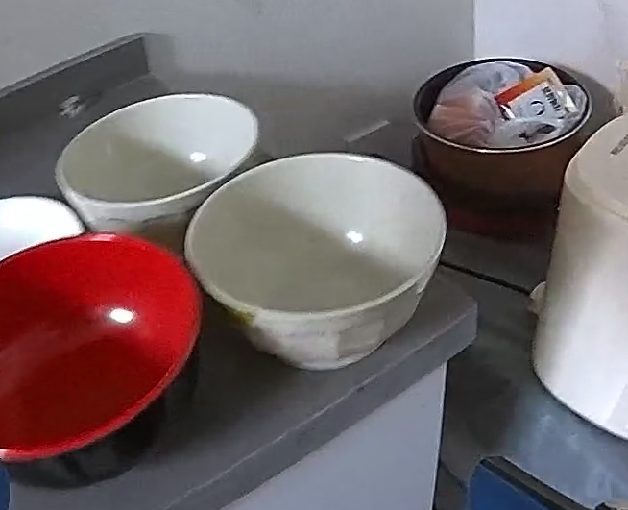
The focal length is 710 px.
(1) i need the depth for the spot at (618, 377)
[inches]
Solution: 24.4 in
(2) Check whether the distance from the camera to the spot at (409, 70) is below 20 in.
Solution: no
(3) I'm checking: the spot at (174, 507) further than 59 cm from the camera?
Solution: no
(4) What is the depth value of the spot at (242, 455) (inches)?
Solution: 15.8 in
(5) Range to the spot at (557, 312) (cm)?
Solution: 66.7 cm
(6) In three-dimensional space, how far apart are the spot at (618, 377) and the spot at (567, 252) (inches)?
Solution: 5.0 in
